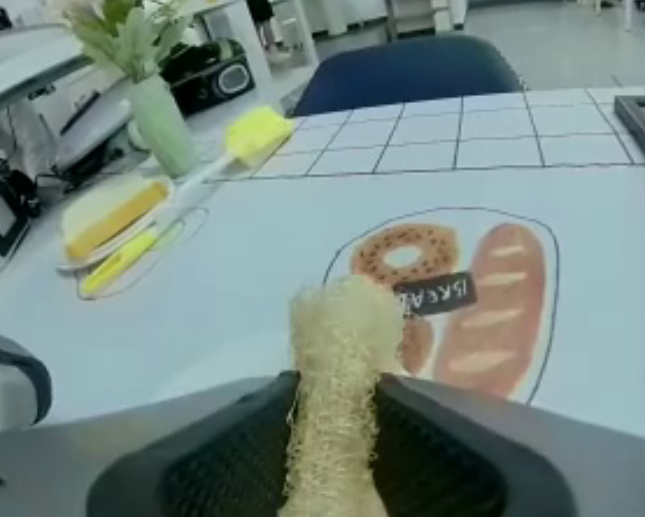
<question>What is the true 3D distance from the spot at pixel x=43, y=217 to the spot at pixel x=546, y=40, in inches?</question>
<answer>Best guess: 160.0 inches.</answer>
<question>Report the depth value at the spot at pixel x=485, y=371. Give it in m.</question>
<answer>Estimated at 0.144 metres.</answer>
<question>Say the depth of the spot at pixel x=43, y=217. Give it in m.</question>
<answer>0.835 metres, roughly.</answer>
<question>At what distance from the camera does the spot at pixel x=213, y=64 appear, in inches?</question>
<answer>That's 49.2 inches.</answer>
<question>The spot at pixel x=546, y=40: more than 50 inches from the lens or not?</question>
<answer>Yes.</answer>
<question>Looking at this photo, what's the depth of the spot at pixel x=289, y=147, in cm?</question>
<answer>Depth: 38.3 centimetres.</answer>
